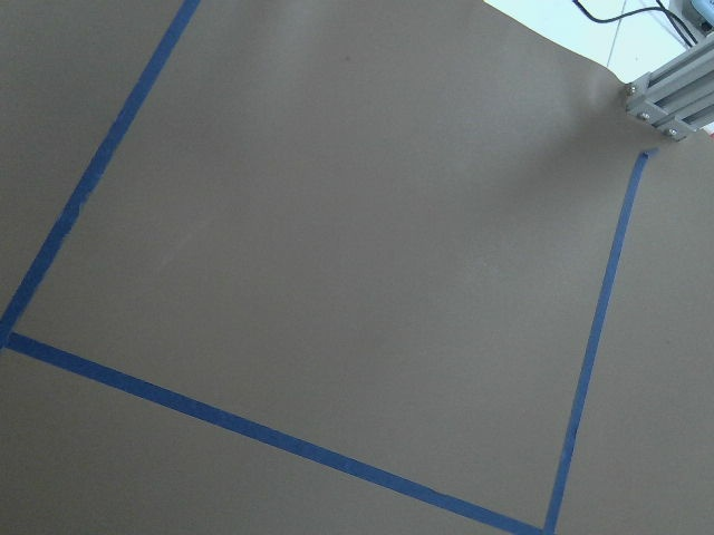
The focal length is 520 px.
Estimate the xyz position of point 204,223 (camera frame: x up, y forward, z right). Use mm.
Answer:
(32, 356, -105)

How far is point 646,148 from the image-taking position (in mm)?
481

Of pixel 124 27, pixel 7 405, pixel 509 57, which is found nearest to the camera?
pixel 7 405

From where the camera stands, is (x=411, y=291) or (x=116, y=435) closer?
(x=116, y=435)

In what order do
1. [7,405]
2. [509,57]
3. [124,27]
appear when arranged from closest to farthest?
[7,405], [124,27], [509,57]

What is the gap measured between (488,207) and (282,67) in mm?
194

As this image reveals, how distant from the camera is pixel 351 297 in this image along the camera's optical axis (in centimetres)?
37.7

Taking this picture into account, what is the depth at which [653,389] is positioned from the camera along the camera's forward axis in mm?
438

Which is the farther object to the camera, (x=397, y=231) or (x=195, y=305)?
(x=397, y=231)

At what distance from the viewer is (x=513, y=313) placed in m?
0.412

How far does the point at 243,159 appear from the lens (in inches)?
14.62

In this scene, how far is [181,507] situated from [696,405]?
16.68 inches

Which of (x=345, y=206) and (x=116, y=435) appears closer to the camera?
(x=116, y=435)

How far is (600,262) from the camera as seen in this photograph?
44.5 cm

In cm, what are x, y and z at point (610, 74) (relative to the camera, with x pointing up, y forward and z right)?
(18.3, 48.1, 23.5)

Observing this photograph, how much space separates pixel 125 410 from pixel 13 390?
6.4cm

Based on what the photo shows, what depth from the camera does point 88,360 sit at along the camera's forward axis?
32.2 centimetres

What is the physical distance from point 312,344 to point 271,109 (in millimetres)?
175

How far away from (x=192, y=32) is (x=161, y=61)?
0.108 feet

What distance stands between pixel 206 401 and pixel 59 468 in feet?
0.299

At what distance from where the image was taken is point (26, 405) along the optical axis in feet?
1.013

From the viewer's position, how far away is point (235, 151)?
1.216ft

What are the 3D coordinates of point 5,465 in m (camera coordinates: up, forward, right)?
(-0.114, 0.301, -0.206)
